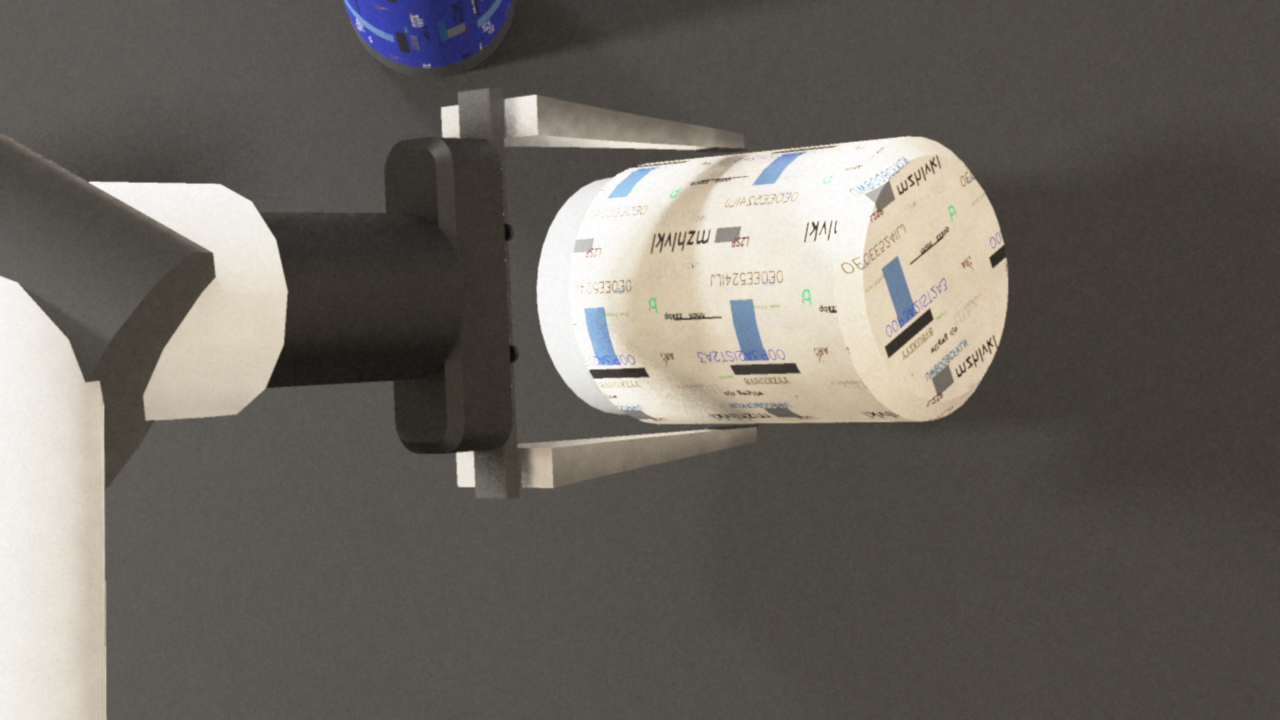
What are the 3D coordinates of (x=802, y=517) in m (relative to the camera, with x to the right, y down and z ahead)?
(0.059, 0.057, 0.929)

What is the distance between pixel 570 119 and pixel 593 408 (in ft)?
0.723

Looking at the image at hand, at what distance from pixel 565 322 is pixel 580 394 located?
30mm

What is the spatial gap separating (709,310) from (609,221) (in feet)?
0.180

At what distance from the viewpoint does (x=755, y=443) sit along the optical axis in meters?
0.933

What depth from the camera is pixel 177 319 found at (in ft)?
1.991

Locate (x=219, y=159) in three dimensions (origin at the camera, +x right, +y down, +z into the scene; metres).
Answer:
(-0.155, -0.074, 0.950)

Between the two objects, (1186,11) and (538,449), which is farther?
(1186,11)

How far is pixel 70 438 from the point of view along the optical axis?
0.537 m

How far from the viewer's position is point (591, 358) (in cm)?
82.0

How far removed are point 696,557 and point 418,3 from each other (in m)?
0.222

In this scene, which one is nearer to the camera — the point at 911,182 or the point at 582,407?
the point at 911,182

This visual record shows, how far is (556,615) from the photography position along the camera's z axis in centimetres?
92.2

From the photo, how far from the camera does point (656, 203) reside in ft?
2.642

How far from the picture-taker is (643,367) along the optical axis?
0.807 meters

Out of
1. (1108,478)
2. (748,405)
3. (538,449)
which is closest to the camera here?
(538,449)

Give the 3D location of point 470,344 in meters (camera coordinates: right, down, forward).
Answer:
(-0.046, -0.004, 0.702)

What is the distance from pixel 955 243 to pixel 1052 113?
19.2 centimetres

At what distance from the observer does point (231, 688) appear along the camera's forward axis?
91.6 cm

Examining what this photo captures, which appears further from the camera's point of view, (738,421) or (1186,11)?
(1186,11)

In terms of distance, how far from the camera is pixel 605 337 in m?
0.812

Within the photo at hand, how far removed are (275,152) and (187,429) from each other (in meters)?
0.108

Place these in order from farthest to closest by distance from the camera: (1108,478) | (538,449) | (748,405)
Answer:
(1108,478) > (748,405) > (538,449)
